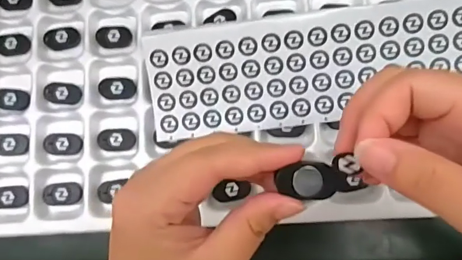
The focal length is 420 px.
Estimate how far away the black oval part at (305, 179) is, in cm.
19.3
